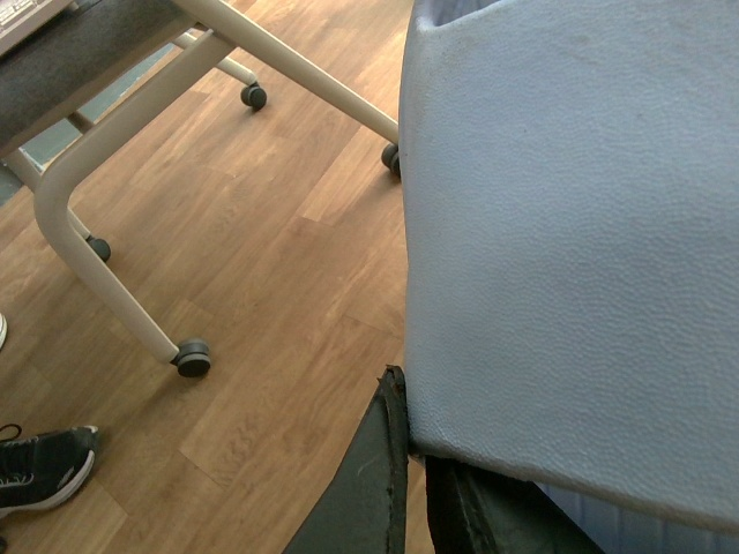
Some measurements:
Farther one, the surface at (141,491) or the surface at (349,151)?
The surface at (349,151) is the more distant one.
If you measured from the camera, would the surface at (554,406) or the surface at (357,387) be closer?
The surface at (554,406).
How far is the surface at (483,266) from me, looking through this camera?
That's 6.7 cm.
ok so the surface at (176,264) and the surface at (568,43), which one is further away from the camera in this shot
That would be the surface at (176,264).
